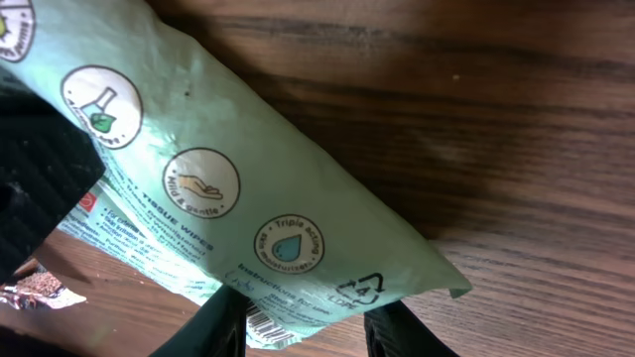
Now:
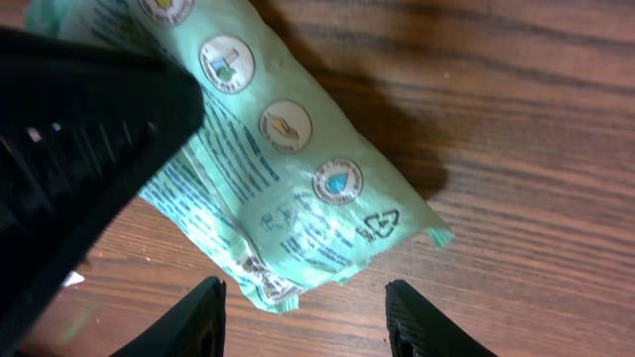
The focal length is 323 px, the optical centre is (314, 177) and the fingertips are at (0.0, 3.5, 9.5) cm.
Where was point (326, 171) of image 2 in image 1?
[269, 235]
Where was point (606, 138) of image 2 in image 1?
out of view
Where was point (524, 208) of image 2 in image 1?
[583, 254]
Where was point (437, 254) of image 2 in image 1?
[459, 299]
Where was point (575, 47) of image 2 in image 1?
out of view
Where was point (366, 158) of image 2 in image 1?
[330, 207]
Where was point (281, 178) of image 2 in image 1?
[214, 247]
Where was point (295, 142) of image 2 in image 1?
[218, 202]
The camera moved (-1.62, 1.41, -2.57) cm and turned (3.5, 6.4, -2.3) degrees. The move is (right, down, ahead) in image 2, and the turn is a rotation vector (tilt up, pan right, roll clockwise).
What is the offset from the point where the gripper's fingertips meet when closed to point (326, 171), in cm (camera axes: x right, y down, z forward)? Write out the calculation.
In image 1: (269, 235)
Lens distortion: small
Corrected for the turn = (269, 235) rotated by (-3.5, -6.4, 2.3) degrees = (228, 255)
Parallax in x = 228 − 326 = -98 px
Pixels from centre = 228 − 314 = -86 px
Depth = (focal length × move right − pixels from centre × move ahead) ÷ parallax = (323 × (-1.62) − (-86) × (-2.57)) ÷ (-98) = (-523.26 − 221.02) ÷ (-98) = -744.28 ÷ (-98) = 7.6 cm
Right of the camera = (x − centre x) × depth ÷ focal length = (326 − 314) × 7.6 ÷ 323 = 0.3 cm
Down from the camera = (y − centre y) × depth ÷ focal length = (171 − 177) × 7.6 ÷ 323 = -0.1 cm
From the fingertips = (right, down, depth) − fingertips = (0.3, -0.1, 7.6) − (0.0, 3.5, 9.5) = (0.3, -3.6, -1.9) cm
Would the fingertips close on that exact spot? no
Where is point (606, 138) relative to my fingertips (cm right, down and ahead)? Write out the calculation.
In image 1: out of view, so can't triangulate
Depth ≈ 8.5 cm
Right of the camera = (x − centre x) × depth ÷ focal length = (606 − 314) × 8.5 ÷ 323 = 7.7 cm
Down from the camera = (y − centre y) × depth ÷ focal length = (138 − 177) × 8.5 ÷ 323 = -1.0 cm
From the fingertips = (right, down, depth) − fingertips = (7.7, -1.0, 8.5) − (0.0, 3.5, 9.5) = (7.7, -4.5, -1.0) cm
Would the fingertips close on that exact spot? no
